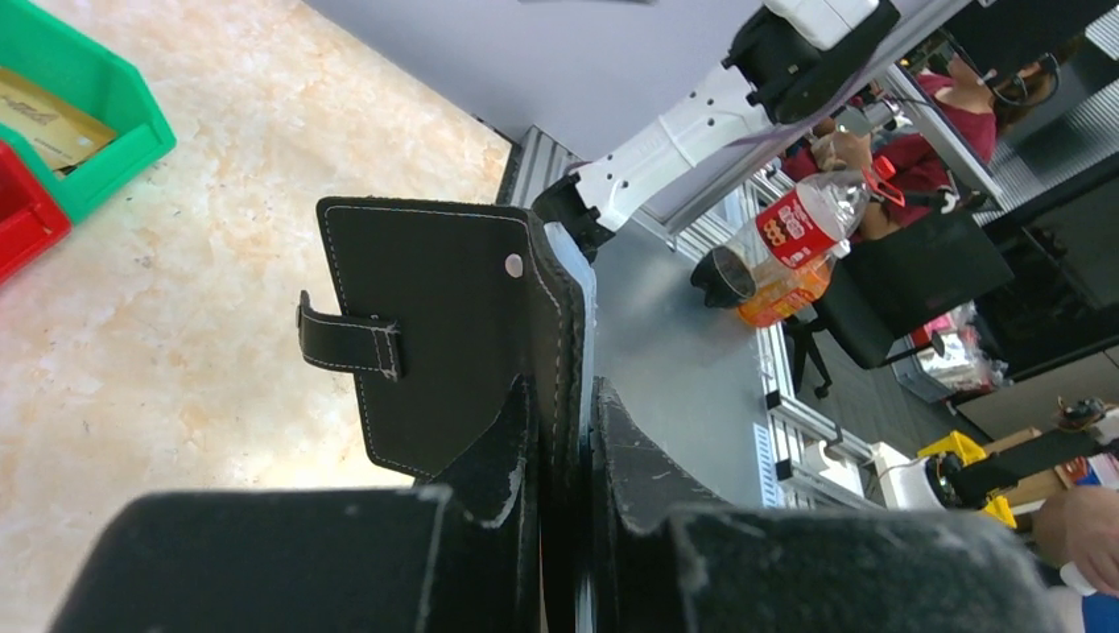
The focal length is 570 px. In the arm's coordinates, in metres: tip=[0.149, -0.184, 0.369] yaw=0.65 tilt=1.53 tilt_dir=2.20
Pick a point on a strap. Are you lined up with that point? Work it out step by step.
Strap: at (347, 343)
Where the gripper would land if lowered vertically: (285, 612)
Error right in the image ~ -0.047 m (measured parallel to the ground, though from here the point appears right of the landing spot)
Error up in the image ~ 0.039 m
Image right, in the arm's axes = (cos(yaw), sin(yaw)) = (cos(0.65), sin(0.65)) = (0.796, 0.605)
Image up, in the arm's axes = (-sin(yaw), cos(yaw)) = (-0.605, 0.796)
Move = error right * image right + error up * image up = -0.047 * (0.796, 0.605) + 0.039 * (-0.605, 0.796) = (-0.061, 0.003) m
Target = tip + move = (0.149, -0.184) + (-0.061, 0.003) = (0.088, -0.181) m
Length of the move = sqrt((-0.061)**2 + 0.003**2) = 0.061 m
Lined up (within 0.02 m)? 0.061 >= 0.02, so no
